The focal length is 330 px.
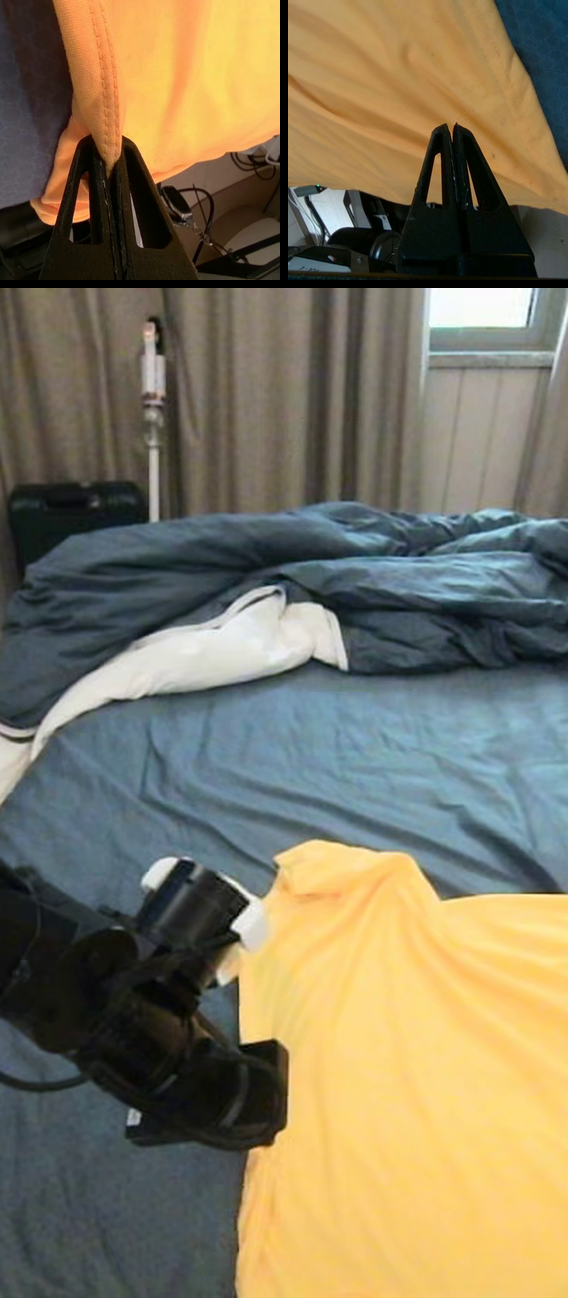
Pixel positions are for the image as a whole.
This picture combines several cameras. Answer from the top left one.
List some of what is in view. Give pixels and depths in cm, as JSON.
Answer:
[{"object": "stitched hem", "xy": [101, 69], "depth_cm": 9.6}]

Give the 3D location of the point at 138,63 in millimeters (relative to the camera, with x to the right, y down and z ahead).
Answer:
(-1, -28, 125)

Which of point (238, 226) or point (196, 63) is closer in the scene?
point (196, 63)

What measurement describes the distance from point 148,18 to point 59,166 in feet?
0.234

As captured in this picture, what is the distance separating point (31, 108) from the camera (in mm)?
116

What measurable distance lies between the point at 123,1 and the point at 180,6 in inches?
0.88

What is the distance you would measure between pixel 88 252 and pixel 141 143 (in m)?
0.079

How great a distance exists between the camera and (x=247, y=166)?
1229mm

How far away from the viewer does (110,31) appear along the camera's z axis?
93 mm

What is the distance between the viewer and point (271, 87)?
18.5cm

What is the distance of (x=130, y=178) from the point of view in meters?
0.109

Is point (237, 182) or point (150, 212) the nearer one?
point (150, 212)

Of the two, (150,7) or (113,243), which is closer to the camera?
(113,243)

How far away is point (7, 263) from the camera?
0.583 metres

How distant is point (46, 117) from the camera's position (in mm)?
123

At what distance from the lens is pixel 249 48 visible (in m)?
0.158

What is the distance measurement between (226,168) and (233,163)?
3.0 centimetres

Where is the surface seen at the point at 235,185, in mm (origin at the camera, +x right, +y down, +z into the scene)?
(328, 163, 1239)
